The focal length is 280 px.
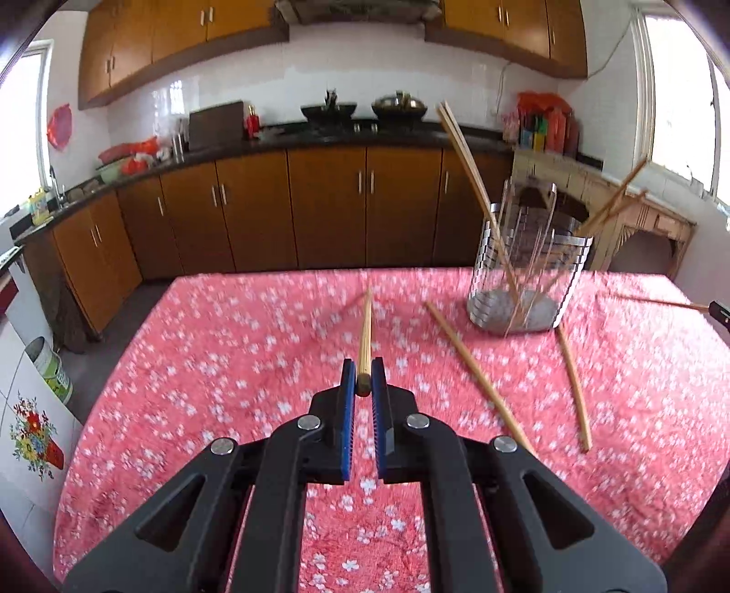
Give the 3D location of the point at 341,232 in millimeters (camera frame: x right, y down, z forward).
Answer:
(-112, -322, 1387)

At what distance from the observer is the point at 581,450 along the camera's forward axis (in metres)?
0.17

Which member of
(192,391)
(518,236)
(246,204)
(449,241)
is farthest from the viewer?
(449,241)

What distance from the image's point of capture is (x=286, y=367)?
259 millimetres

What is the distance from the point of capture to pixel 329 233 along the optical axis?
1.39 meters

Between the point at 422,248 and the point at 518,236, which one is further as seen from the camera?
the point at 422,248

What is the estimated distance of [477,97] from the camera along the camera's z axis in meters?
1.42

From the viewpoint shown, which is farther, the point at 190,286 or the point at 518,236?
the point at 190,286

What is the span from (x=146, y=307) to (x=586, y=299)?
179.1 cm

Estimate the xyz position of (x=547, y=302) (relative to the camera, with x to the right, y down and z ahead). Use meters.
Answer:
(0.215, 0.007, 0.281)

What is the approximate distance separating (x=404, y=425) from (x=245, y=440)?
17.9 centimetres

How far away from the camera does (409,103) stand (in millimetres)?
1182

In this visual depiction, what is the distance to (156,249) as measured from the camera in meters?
1.32

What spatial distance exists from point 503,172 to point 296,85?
1.31 m

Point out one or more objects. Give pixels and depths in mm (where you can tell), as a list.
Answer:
- slatted metal utensil holder (529,269): 263 mm
- wooden chopstick (365,335)

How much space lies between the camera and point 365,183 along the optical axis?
1.25 meters

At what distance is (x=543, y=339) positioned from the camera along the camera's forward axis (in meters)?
0.29

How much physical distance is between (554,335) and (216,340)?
0.40 metres
